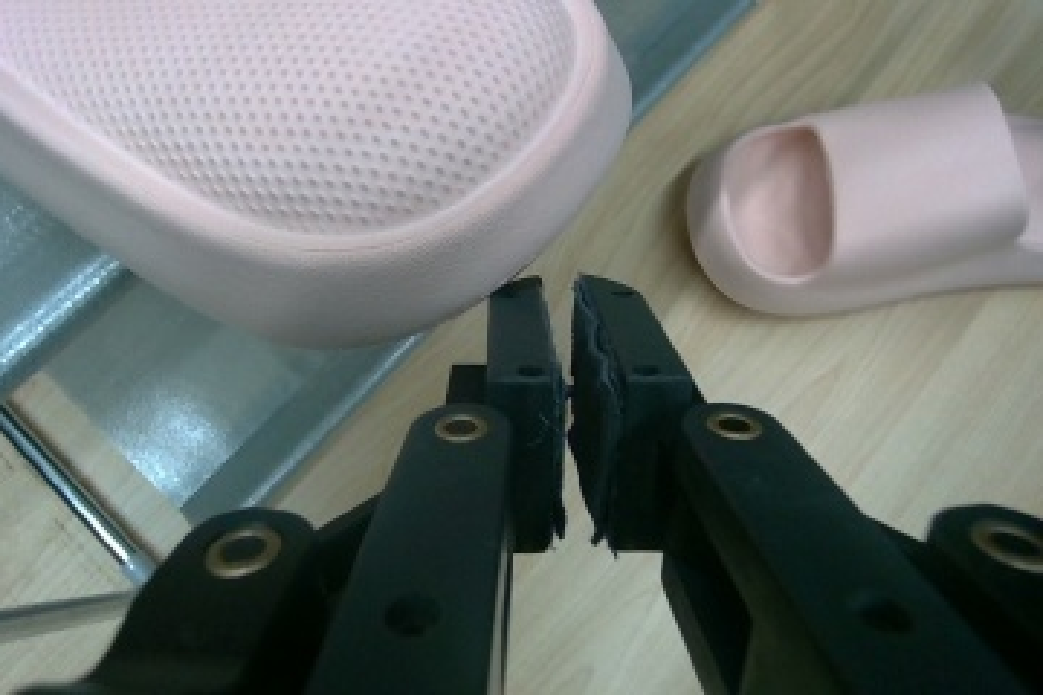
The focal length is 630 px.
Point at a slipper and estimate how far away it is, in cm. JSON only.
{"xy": [870, 204], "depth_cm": 28.0}
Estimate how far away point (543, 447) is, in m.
0.09
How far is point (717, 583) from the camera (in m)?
0.07
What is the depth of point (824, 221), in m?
0.29
